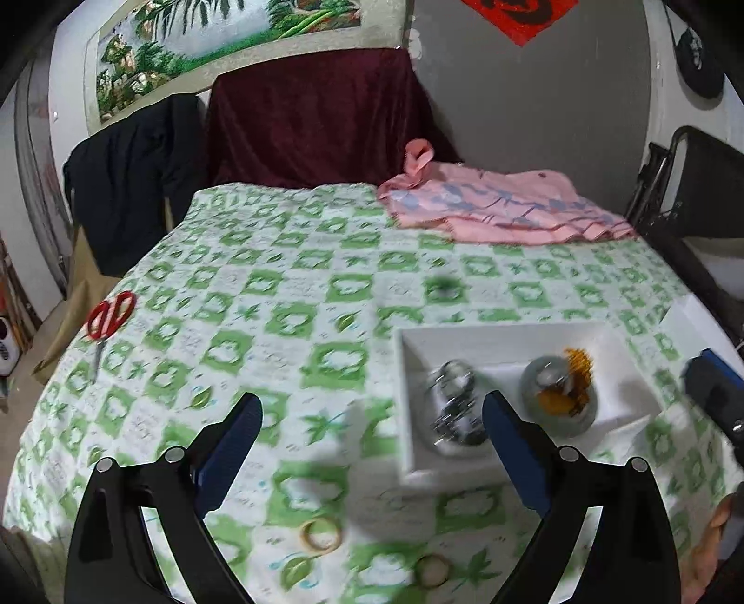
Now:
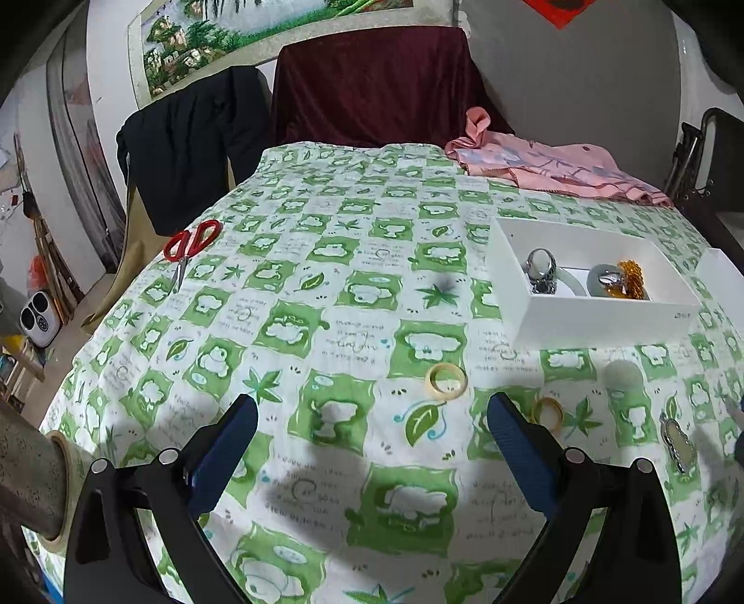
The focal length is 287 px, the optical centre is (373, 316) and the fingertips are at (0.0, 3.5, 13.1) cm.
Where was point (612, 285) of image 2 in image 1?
[552, 387]
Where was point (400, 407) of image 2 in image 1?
[275, 556]
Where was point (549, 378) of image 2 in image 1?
[441, 529]
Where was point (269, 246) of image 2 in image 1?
[170, 337]
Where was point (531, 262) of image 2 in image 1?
[444, 376]
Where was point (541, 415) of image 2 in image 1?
[425, 570]
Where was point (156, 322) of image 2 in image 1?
[78, 419]
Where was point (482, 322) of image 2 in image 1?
[371, 462]
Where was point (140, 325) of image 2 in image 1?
[66, 419]
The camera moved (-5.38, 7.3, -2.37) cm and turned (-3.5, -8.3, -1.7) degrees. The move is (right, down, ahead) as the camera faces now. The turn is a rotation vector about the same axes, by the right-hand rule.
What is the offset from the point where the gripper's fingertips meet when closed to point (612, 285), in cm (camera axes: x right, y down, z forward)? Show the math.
In image 1: (552, 387)
Lens distortion: too large to triangulate
Estimated depth ≈ 18.3 cm
Right of the camera ≈ 20.7 cm
Down from the camera ≈ -2.7 cm
From the fingertips = (right, down, depth) − fingertips = (20.7, -2.7, 18.3) − (0.0, 3.5, 13.1) = (20.7, -6.2, 5.2) cm
Between the fingers? no
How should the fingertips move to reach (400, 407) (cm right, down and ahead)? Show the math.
In image 1: (275, 556)
Lens distortion: too large to triangulate
Estimated depth ≈ 14.5 cm
Right of the camera ≈ 1.4 cm
Down from the camera ≈ 4.8 cm
From the fingertips = (right, down, depth) − fingertips = (1.4, 4.8, 14.5) − (0.0, 3.5, 13.1) = (1.4, 1.3, 1.4) cm
Between the fingers? maybe
